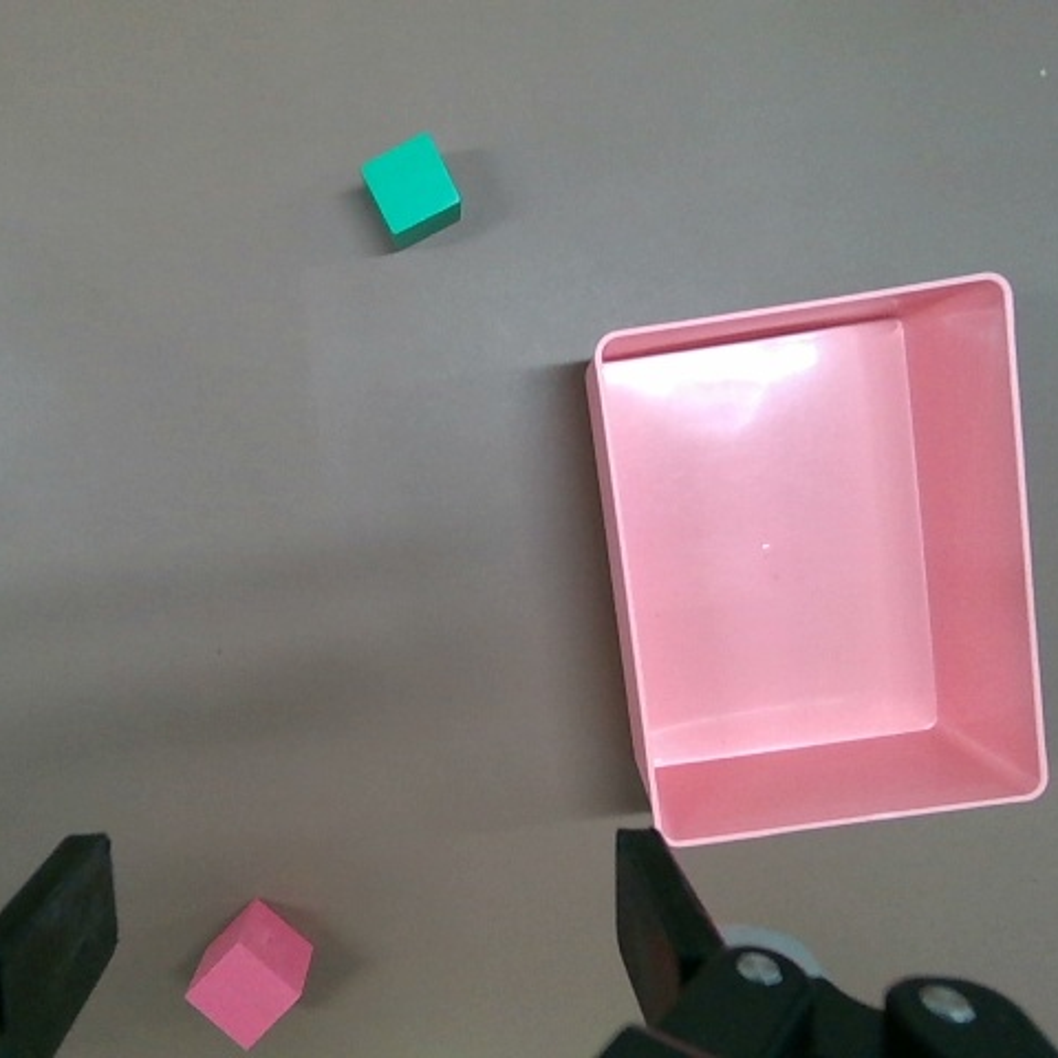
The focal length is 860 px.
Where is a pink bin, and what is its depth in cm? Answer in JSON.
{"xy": [810, 463], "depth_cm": 59.9}
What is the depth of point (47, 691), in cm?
63.8
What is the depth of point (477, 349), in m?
0.60
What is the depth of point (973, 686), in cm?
57.5
